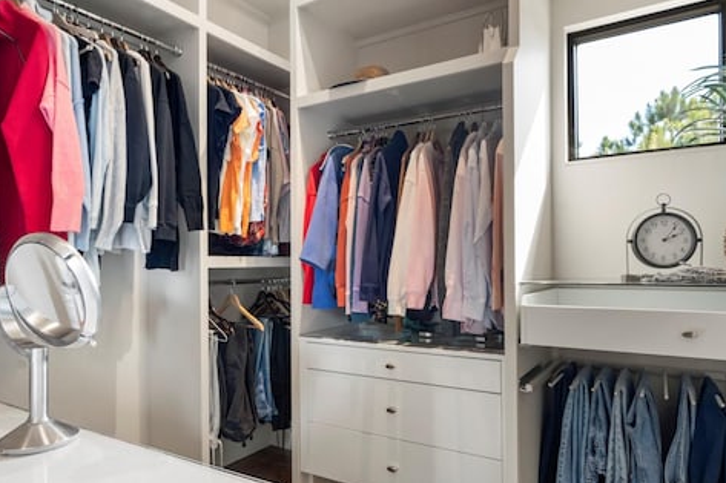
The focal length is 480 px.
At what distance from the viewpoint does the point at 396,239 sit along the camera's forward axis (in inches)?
76.6

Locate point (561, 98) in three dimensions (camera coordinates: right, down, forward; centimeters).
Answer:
(94, -67, 224)

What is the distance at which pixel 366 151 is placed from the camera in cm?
220

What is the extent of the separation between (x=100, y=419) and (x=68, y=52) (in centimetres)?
145

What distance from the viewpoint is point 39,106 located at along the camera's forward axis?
1.52 m

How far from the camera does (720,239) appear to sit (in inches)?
73.4

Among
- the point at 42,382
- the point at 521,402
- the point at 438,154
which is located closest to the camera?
the point at 42,382

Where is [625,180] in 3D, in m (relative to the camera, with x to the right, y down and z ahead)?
(1.16, -0.27, 2.08)

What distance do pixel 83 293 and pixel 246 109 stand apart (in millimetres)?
1417

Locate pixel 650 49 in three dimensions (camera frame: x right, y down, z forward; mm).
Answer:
(1295, -863, 2123)

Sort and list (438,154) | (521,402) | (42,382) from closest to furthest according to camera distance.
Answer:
(42,382) → (521,402) → (438,154)

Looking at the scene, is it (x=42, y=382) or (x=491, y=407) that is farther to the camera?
(x=491, y=407)

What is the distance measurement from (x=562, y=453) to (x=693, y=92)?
61.6 inches

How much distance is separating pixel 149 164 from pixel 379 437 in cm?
137

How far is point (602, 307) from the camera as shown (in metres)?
1.57

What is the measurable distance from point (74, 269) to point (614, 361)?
6.69 ft

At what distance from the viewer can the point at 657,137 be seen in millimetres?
2050

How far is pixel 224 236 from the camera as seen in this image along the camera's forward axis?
2325mm

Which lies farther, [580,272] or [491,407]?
[580,272]

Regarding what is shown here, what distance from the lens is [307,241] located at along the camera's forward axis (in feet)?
6.99

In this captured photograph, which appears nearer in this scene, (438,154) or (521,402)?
(521,402)

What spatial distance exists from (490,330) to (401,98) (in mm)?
1068

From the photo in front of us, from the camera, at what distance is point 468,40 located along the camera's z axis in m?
2.36
